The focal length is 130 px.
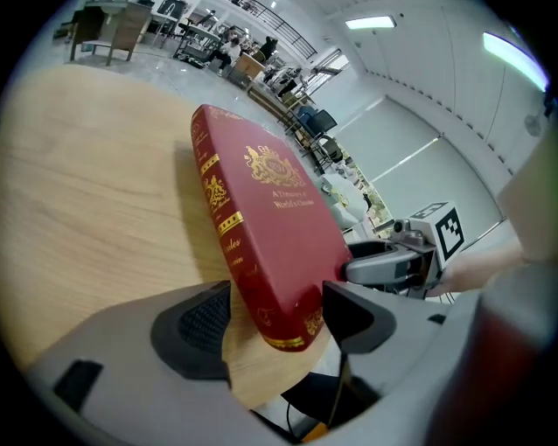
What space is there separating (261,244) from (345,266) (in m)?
0.102

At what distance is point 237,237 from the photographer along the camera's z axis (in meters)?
0.089

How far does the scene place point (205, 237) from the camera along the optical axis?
130mm

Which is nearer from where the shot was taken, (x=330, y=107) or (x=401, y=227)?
(x=401, y=227)

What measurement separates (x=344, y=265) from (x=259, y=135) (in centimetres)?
18.1

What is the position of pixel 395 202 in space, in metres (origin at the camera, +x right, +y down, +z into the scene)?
(1.997, -0.345, 1.814)

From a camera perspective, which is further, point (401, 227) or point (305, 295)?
point (401, 227)

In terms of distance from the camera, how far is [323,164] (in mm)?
2774

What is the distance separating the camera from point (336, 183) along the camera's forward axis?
6.387 ft

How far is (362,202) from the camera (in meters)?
1.792

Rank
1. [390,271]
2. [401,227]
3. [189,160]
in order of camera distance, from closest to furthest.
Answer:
[390,271]
[189,160]
[401,227]

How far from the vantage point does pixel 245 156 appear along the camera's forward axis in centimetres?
12.1

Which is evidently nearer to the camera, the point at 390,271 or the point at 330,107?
the point at 390,271

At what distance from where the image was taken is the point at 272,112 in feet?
8.604

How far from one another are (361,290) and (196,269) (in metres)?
0.133

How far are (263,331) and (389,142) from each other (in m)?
3.331

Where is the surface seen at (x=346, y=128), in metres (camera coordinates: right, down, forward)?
(1.696, -2.367, 2.654)

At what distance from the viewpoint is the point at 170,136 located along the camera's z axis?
0.135 meters

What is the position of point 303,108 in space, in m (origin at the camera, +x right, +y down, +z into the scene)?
(0.537, -2.536, 2.356)

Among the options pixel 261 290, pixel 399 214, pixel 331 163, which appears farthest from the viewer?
pixel 331 163

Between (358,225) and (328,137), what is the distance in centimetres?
189.0

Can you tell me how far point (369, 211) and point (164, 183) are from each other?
2739 millimetres

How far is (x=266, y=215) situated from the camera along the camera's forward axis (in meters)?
0.112
